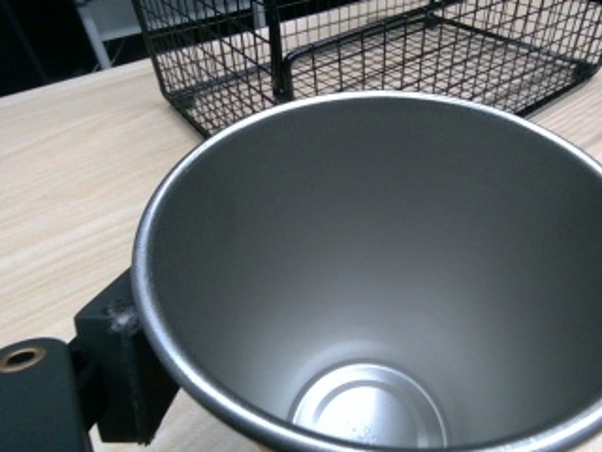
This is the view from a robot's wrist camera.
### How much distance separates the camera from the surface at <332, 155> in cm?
10.0 centimetres

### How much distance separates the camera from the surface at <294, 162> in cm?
9.8 centimetres

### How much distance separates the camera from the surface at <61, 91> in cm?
39.4 centimetres

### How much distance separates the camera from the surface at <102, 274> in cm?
22.1 centimetres

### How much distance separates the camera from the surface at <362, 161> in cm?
10.1 centimetres

